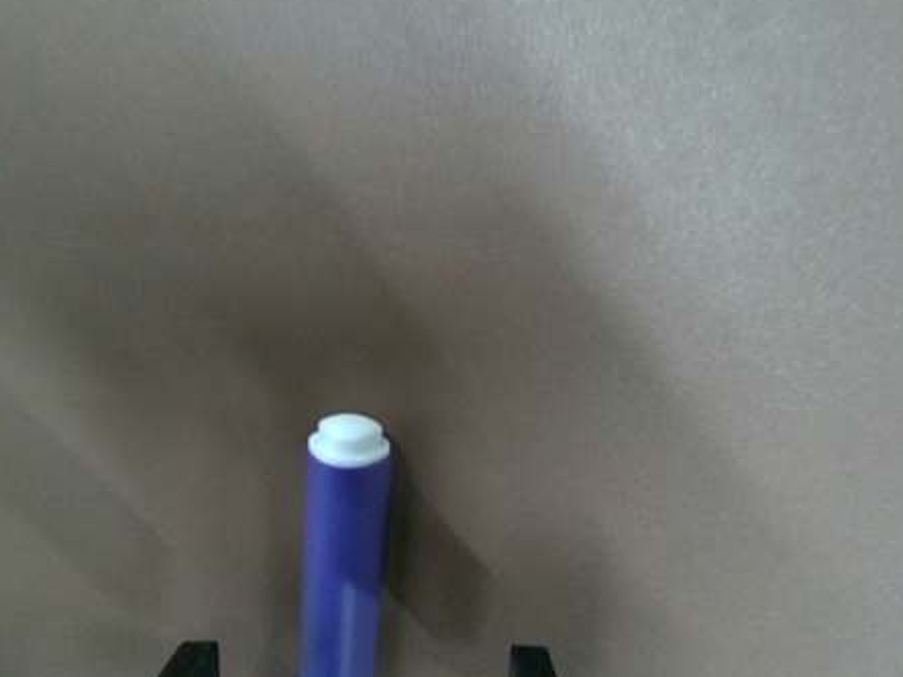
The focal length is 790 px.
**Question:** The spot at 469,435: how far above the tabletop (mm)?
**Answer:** 0mm

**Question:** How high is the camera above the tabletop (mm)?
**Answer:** 133mm

